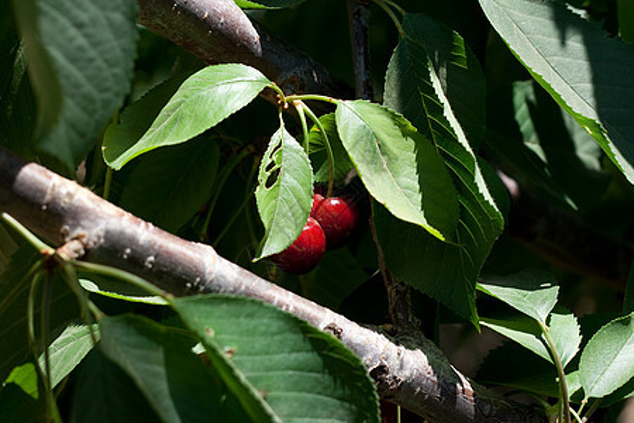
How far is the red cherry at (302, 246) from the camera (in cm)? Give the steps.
Edges: (321, 227), (283, 270)
True span ~ 2.4 cm
Apparent span = sqrt((321 - 283)**2 + (270 - 227)**2) = 57 px
Focal length ~ 2270 px
Depth = focal length * true span / apparent span = 2270 * 2.4 / 57 = 95.6 cm
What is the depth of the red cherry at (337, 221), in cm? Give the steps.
Edges: (334, 196), (334, 248)
True span ~ 2.2 cm
Apparent span = 248 - 196 = 52 px
Depth = focal length * true span / apparent span = 2270 * 2.2 / 52 = 96.0 cm
